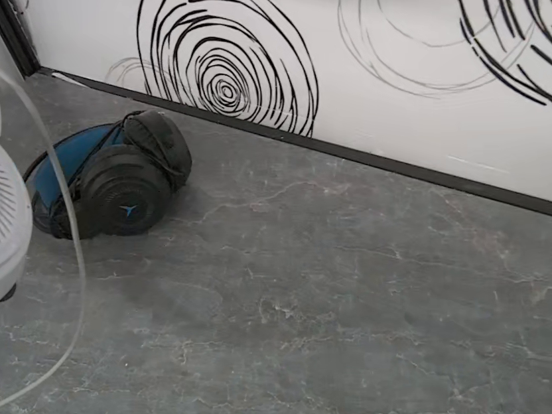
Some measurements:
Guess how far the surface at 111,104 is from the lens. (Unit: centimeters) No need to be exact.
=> I'd say 71 cm.
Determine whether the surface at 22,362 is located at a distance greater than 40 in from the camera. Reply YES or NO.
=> NO
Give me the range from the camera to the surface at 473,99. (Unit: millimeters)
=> The camera is 518 mm from the surface at 473,99.
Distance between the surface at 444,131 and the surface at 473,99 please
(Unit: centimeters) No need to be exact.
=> About 5 cm apart.
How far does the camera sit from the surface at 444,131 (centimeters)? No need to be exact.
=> The depth is 56 cm.
